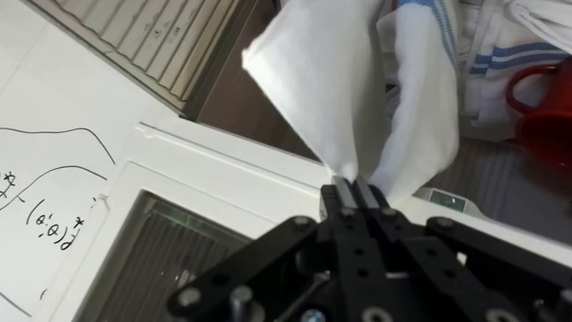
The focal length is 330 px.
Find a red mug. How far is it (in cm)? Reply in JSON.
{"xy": [549, 112], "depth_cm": 27.3}
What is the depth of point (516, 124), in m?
0.299
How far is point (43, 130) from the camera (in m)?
0.692
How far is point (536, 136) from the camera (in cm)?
30.4
